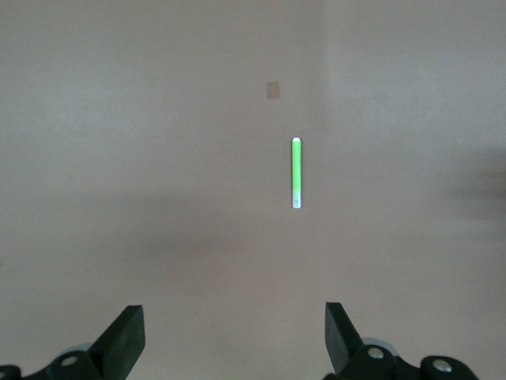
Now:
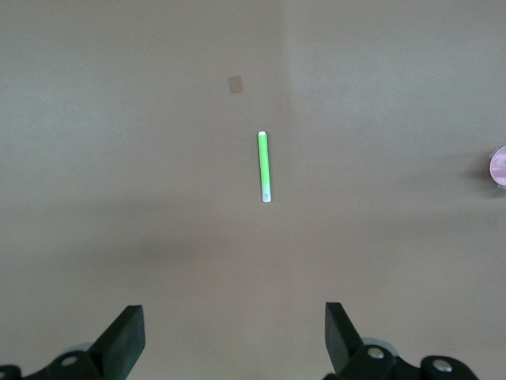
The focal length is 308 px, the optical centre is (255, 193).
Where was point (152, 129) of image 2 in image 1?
[189, 130]
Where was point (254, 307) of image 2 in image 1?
[276, 311]
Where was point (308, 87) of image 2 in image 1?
[346, 95]
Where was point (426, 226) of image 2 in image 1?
[460, 243]
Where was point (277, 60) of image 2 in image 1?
[316, 67]
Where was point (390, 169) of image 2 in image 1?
[425, 183]
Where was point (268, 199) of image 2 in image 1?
[298, 206]
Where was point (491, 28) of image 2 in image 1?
out of view
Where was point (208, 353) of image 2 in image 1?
[228, 352]
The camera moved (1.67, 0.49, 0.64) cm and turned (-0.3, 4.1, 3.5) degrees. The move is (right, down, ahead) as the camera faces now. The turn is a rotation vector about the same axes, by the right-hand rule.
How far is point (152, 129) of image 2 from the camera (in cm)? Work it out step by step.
Same point in image 1: (189, 130)
Lens distortion: small
Corrected for the turn = (189, 130) rotated by (0.3, -4.1, -3.5) degrees = (162, 132)
Disparity in x = 162 - 152 = 10 px
Pixels from centre = 162 - 255 = -93 px
Depth = (focal length * move right - pixels from centre * move ahead) / disparity = (308 * 1.67 - (-93) * 0.64) / 10 = (514.36 - (-59.52)) / 10 = 573.88 / 10 = 57.4 cm
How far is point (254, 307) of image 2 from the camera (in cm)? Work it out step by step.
Same point in image 1: (276, 311)
Lens distortion: small
Corrected for the turn = (276, 311) rotated by (0.3, -4.1, -3.5) degrees = (261, 308)
Disparity in x = 261 - 254 = 7 px, too small to triangulate
Depth by eye ~ 63.5 cm
